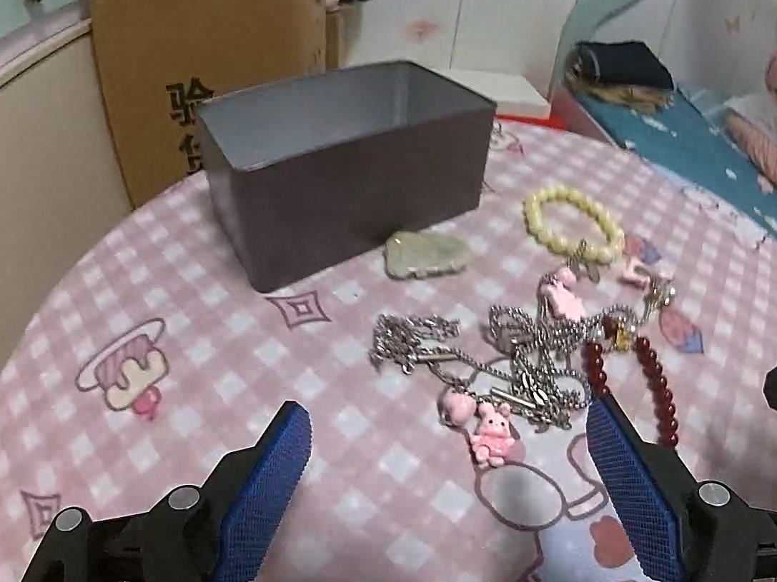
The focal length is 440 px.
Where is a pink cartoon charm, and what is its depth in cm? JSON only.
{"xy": [493, 438], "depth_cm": 16.0}
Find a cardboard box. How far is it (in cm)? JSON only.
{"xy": [187, 36], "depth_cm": 59.1}
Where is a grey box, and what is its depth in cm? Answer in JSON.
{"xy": [334, 161], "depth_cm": 17.8}
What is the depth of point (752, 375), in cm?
19.8
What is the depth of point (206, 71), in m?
0.656
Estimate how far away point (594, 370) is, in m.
0.187
